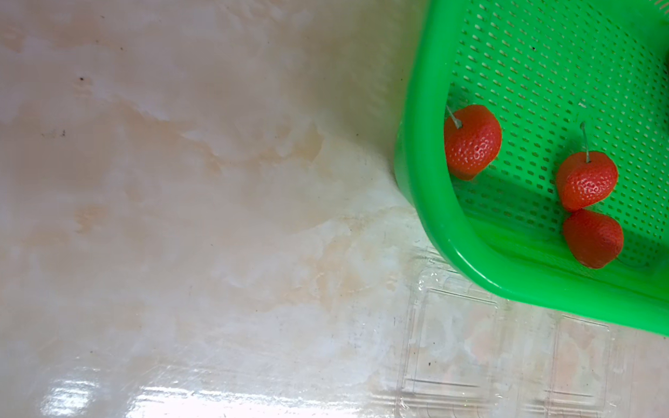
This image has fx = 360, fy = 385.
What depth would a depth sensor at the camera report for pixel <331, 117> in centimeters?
approx. 22.2 cm
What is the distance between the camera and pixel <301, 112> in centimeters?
approx. 21.8 cm
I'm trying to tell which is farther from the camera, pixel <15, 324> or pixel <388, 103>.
pixel <388, 103>
